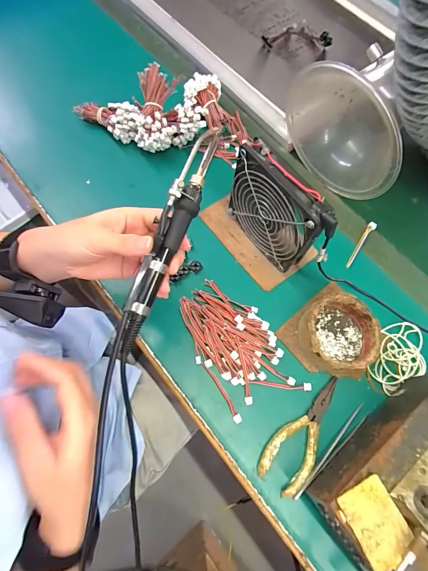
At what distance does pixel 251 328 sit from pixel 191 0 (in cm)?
67.2

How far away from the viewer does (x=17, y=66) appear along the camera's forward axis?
2.466 ft

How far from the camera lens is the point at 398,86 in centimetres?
30.5

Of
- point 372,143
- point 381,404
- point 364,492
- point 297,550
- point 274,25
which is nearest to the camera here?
point 364,492

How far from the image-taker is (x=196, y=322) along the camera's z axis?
1.199ft

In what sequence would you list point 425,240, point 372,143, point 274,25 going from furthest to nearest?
point 274,25
point 425,240
point 372,143

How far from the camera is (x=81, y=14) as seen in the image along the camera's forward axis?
621 millimetres

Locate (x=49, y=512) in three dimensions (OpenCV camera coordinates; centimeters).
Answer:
(-12.4, 17.1, 23.2)

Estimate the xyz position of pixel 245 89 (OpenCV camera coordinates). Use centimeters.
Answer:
(5.1, -31.8, 50.2)

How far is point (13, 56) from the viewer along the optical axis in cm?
74.5

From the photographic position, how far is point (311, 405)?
1.127 feet

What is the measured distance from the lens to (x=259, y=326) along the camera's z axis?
1.175 feet

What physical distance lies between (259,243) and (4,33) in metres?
0.846

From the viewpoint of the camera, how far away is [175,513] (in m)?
0.920

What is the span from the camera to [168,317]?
0.388 meters

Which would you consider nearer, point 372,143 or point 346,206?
point 372,143

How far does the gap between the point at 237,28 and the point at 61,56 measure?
40.2cm

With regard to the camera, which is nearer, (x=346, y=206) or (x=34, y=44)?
(x=346, y=206)

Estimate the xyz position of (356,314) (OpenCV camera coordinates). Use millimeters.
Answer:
(172, 36, 373)

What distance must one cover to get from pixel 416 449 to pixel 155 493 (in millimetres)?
915

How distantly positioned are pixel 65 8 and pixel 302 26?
0.486 meters

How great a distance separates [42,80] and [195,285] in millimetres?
726

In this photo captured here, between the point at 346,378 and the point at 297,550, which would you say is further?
the point at 346,378
